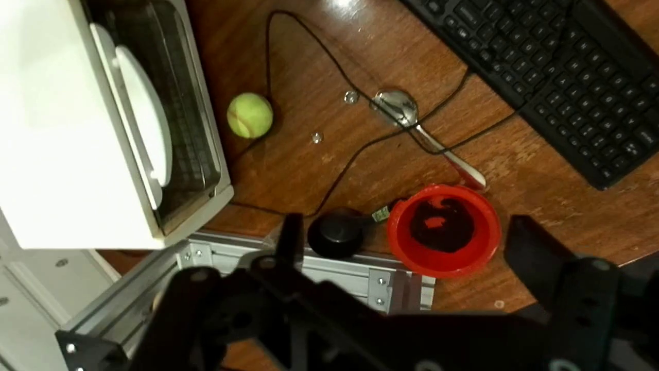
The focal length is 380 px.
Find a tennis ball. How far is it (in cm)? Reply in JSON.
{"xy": [250, 115], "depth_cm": 51.0}
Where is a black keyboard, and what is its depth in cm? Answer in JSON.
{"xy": [566, 87], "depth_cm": 43.9}
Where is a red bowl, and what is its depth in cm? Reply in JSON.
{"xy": [486, 234], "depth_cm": 51.4}
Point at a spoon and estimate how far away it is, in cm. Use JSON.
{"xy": [403, 103], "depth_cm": 49.9}
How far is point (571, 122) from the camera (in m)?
0.451
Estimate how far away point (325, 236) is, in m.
0.618
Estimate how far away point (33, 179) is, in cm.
44.6
